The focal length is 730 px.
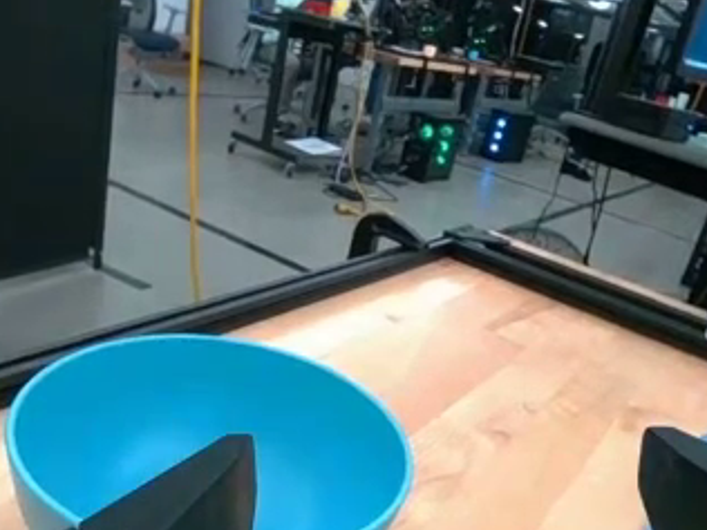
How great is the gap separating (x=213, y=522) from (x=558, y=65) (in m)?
5.210

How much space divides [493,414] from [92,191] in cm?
225.4

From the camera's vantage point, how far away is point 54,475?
0.285 metres

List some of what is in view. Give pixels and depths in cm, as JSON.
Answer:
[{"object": "blue bowl", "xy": [146, 414], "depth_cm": 33.4}]

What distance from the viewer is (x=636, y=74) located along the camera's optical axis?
4.215 ft

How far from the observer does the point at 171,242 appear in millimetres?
3096

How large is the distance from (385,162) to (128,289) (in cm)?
252.0

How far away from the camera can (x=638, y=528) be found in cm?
40.4

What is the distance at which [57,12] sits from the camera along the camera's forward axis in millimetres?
2150

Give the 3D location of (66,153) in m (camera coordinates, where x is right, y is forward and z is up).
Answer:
(-0.903, 2.340, 0.348)

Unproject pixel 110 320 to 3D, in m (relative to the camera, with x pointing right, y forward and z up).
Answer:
(-0.769, 2.318, -0.181)

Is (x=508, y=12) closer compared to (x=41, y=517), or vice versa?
(x=41, y=517)

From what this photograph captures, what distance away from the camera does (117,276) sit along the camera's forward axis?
8.711 feet

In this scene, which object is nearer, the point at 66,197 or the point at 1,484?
the point at 1,484

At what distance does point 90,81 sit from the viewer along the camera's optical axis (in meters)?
2.336

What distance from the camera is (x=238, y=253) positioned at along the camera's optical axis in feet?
10.245

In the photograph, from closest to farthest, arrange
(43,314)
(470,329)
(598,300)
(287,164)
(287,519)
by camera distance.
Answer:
1. (287,519)
2. (470,329)
3. (598,300)
4. (43,314)
5. (287,164)
